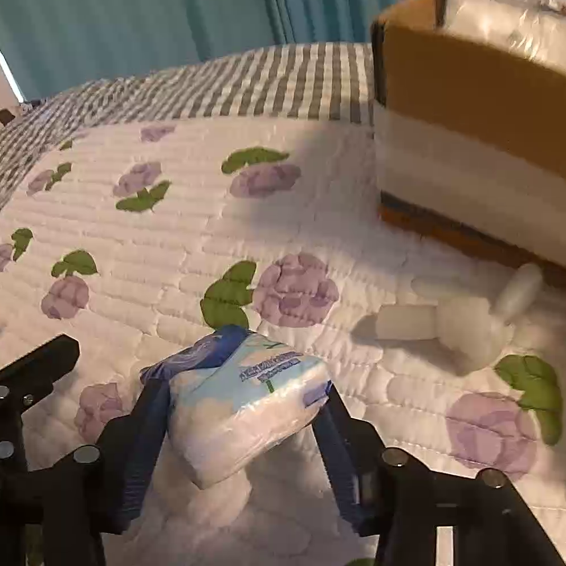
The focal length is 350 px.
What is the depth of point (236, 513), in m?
0.116
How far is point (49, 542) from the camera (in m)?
0.047
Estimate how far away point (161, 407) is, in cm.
10.3
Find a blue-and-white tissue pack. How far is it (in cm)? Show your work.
Pixel: (242, 391)
Endpoints: (168, 433), (311, 355)
Apparent size = √((311 - 168)² + (433 - 355)²) = 163 px
True size ≈ 5.0 cm
Depth = focal length · true size / apparent size = 350 · 5.0 / 163 = 10.7 cm
